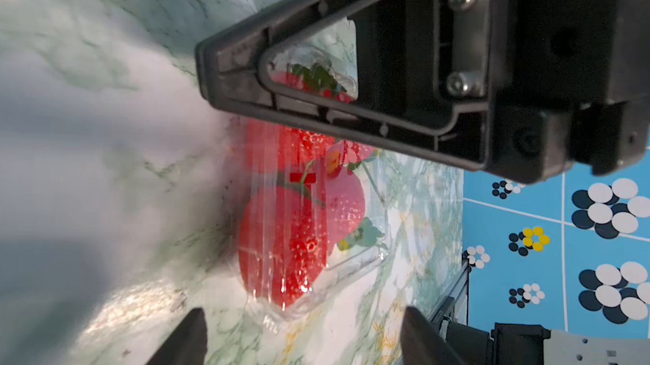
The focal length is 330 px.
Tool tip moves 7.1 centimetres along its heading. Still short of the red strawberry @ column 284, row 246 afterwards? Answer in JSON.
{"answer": false}
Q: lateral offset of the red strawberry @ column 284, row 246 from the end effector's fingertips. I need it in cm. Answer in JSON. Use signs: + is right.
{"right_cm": -0.5}
